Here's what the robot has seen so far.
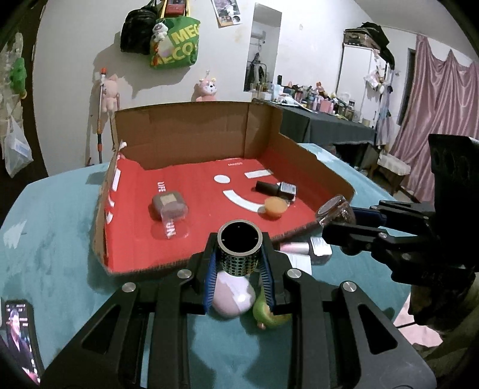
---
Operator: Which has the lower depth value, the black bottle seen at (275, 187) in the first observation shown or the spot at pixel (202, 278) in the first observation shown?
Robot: The spot at pixel (202, 278) in the first observation shown
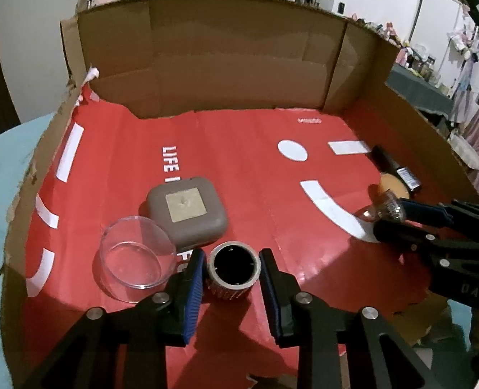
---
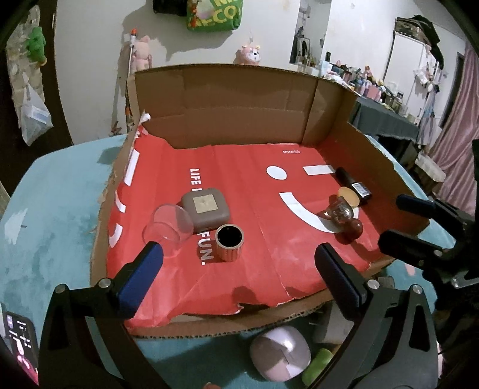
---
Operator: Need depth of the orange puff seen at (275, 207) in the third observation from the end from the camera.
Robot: Approximately 286 mm
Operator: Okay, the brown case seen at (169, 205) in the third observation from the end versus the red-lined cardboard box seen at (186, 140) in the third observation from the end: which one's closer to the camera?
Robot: The brown case
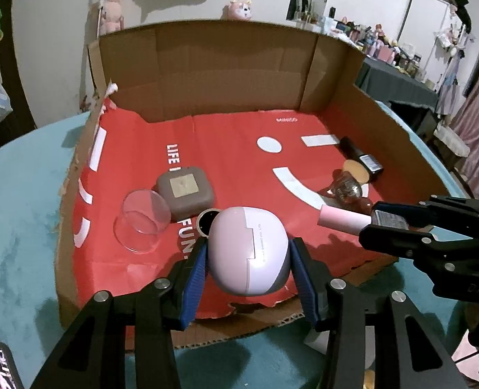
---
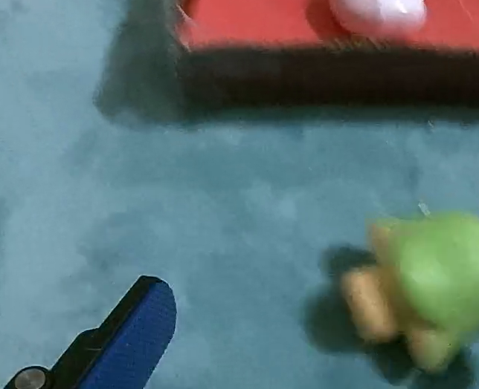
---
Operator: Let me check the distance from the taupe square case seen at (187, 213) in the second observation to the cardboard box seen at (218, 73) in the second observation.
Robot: Approximately 158 mm
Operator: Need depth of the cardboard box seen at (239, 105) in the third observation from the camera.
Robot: Approximately 262 mm
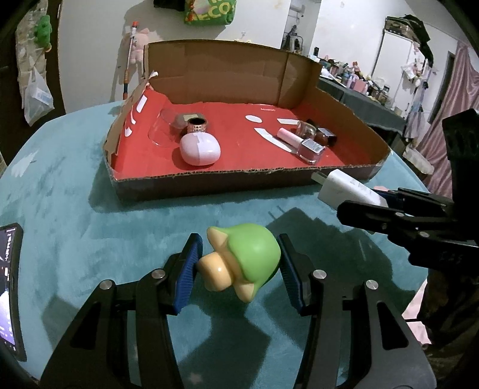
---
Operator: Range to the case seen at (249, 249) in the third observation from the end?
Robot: Approximately 99 mm
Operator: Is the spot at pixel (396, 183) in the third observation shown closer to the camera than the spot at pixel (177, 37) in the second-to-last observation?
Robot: No
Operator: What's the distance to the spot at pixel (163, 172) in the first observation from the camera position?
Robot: Approximately 360 mm
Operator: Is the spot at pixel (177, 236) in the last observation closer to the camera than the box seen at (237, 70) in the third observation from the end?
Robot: Yes
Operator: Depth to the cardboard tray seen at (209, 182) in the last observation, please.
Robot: Approximately 161 mm
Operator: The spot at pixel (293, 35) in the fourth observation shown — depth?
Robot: Approximately 216 mm
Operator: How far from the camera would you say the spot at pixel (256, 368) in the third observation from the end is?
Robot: Approximately 116 mm
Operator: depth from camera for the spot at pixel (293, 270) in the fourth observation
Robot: Approximately 101 mm
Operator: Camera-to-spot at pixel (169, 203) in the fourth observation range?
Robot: Approximately 170 mm
